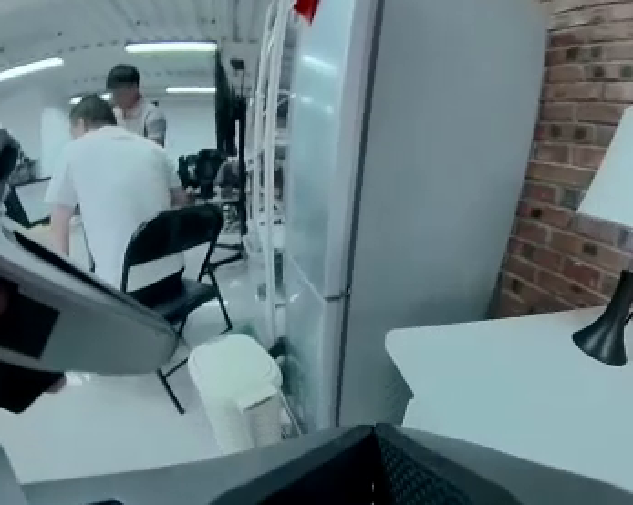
nearest to cam (the spot at pixel x=241, y=46|the spot at pixel x=334, y=360): The spot at pixel x=334, y=360.
viewer distance to the spot at pixel x=382, y=146: 488 mm.
camera depth of the spot at pixel x=342, y=443: 79 mm.
deeper object, the spot at pixel x=300, y=123 vs the spot at pixel x=446, y=418: The spot at pixel x=300, y=123.
the spot at pixel x=531, y=124 depth value: 561 mm.
3D dist the spot at pixel x=342, y=443 to the spot at pixel x=446, y=418: 182 mm.
direct distance the spot at pixel x=382, y=146–the spot at pixel x=241, y=46: 4688 mm.
